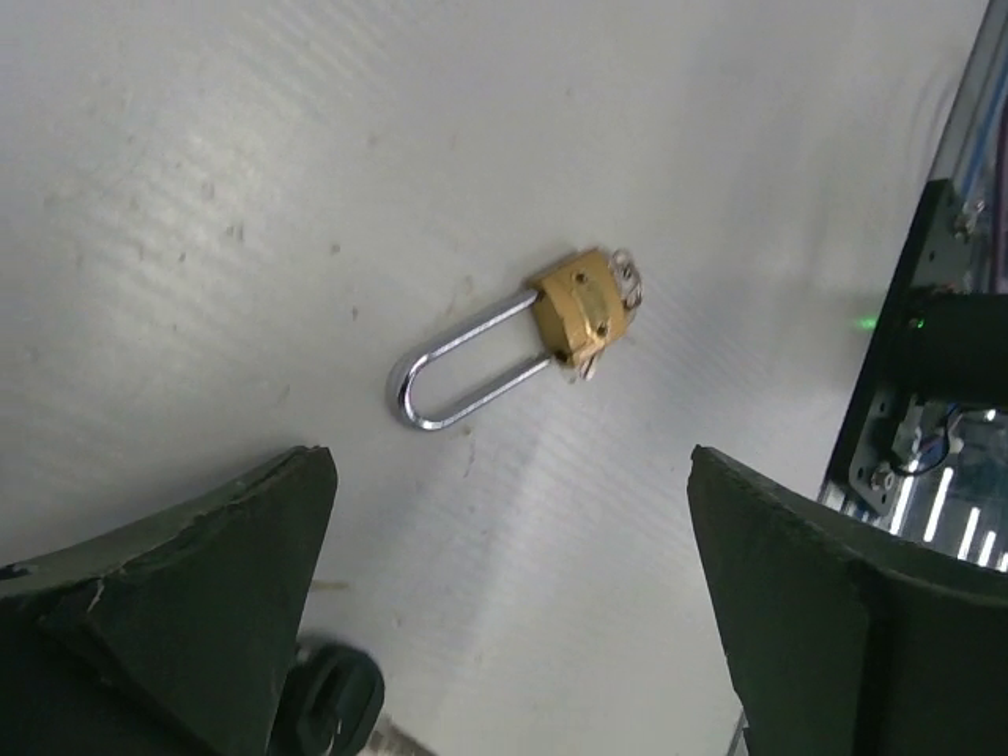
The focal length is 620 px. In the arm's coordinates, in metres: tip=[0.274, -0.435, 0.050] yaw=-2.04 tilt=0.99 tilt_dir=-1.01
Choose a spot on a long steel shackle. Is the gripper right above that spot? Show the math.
Long steel shackle: pixel (455, 370)
Going straight down, the gripper lands at: (439, 441)
Offset right in the image ≈ 0.006 m
Offset up in the image ≈ 0.020 m
Image right, in the arm's axes = (cos(yaw), sin(yaw)) = (cos(-2.04), sin(-2.04)) = (-0.452, -0.892)
Image up, in the arm's axes = (-sin(yaw), cos(yaw)) = (0.892, -0.452)
Move = offset right · image right + offset up · image up = 0.006 · (-0.452, -0.892) + 0.020 · (0.892, -0.452) = (0.015, -0.014) m
New position = tip + move = (0.274, -0.435) + (0.015, -0.014) = (0.289, -0.449) m
Distance to move = √(0.015² + (-0.014)²) = 0.021 m
Lined up (within 0.02 m)? 0.021 ≥ 0.02, so no
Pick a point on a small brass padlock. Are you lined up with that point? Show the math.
Small brass padlock: pixel (580, 303)
Going straight down, the gripper lands at: (439, 441)
Offset right in the image ≈ 0.042 m
Offset up in the image ≈ 0.039 m
Image right, in the arm's axes = (cos(yaw), sin(yaw)) = (cos(-2.04), sin(-2.04)) = (-0.452, -0.892)
Image up, in the arm's axes = (-sin(yaw), cos(yaw)) = (0.892, -0.452)
Move = offset right · image right + offset up · image up = 0.042 · (-0.452, -0.892) + 0.039 · (0.892, -0.452) = (0.016, -0.055) m
New position = tip + move = (0.274, -0.435) + (0.016, -0.055) = (0.290, -0.490) m
Distance to move = √(0.016² + (-0.055)²) = 0.057 m
Lined up (within 0.02 m)? 0.057 ≥ 0.02, so no
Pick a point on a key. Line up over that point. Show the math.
Key: pixel (626, 284)
Going straight down, the gripper lands at: (439, 441)
Offset right in the image ≈ 0.068 m
Offset up in the image ≈ 0.047 m
Image right, in the arm's axes = (cos(yaw), sin(yaw)) = (cos(-2.04), sin(-2.04)) = (-0.452, -0.892)
Image up, in the arm's axes = (-sin(yaw), cos(yaw)) = (0.892, -0.452)
Move = offset right · image right + offset up · image up = 0.068 · (-0.452, -0.892) + 0.047 · (0.892, -0.452) = (0.011, -0.082) m
New position = tip + move = (0.274, -0.435) + (0.011, -0.082) = (0.285, -0.517) m
Distance to move = √(0.011² + (-0.082)²) = 0.083 m
Lined up before the move (within 0.02 m)? 0.083 ≥ 0.02, so no
